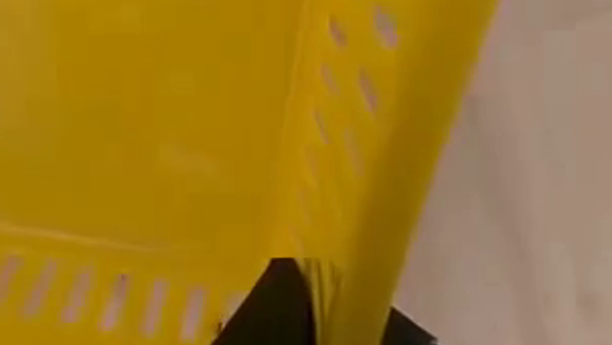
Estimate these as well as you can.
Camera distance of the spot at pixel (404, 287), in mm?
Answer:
147 millimetres.
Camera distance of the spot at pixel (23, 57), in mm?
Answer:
136 millimetres.
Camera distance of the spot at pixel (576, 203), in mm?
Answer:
150 millimetres.
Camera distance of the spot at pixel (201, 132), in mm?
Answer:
142 millimetres.
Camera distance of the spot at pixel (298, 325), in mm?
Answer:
80 millimetres.
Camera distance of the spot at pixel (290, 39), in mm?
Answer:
138 millimetres.
